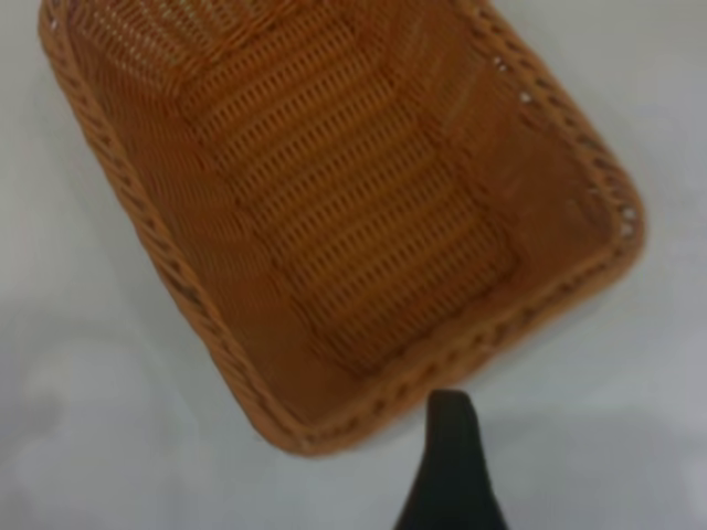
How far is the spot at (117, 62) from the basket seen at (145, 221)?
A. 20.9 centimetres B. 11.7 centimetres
B
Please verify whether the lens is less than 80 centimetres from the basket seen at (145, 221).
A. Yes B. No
A
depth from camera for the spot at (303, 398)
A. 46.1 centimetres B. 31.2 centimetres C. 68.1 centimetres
B
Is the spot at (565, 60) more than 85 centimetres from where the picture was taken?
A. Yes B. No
B
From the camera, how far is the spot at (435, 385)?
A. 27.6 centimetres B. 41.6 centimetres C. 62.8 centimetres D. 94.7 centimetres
A
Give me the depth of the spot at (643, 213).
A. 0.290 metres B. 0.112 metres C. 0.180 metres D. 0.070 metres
A
